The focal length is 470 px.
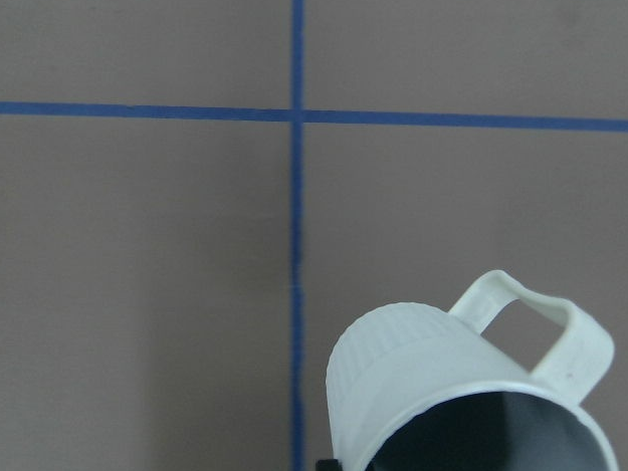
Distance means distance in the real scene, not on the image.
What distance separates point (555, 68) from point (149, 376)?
1.340ft

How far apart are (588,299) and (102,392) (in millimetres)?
395

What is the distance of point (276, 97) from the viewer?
1.228 feet

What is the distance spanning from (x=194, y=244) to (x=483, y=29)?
0.950 ft

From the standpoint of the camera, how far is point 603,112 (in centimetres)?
37.7

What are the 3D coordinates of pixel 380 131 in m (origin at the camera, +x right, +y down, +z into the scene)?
(0.053, -0.084, 0.375)

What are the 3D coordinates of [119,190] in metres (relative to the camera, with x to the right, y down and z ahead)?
(-0.155, -0.036, 0.372)

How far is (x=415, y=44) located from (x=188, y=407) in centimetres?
34.2

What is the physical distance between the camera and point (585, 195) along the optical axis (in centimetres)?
37.7

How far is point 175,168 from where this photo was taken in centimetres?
37.2

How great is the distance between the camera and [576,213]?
37.6cm

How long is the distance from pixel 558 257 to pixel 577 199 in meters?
0.049

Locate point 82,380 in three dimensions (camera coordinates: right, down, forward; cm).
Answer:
(-18.4, 11.5, 37.0)

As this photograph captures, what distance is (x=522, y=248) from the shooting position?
0.376 meters

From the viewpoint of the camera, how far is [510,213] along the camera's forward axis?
376mm

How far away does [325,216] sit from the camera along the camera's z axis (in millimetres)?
374

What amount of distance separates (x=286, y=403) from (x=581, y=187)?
11.54 inches

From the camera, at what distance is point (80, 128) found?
372 mm
